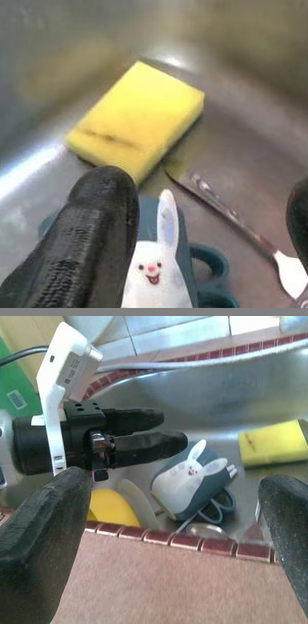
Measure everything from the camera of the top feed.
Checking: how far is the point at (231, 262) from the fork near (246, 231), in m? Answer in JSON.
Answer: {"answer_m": 0.024}
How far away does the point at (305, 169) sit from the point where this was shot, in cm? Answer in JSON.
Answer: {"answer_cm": 28.6}
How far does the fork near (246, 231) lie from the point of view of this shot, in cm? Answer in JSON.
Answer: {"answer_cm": 27.0}
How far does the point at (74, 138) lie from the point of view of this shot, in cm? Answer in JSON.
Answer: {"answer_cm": 30.8}
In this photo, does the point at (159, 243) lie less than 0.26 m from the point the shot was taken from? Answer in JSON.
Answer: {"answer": true}
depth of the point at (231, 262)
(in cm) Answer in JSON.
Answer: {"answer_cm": 25.7}
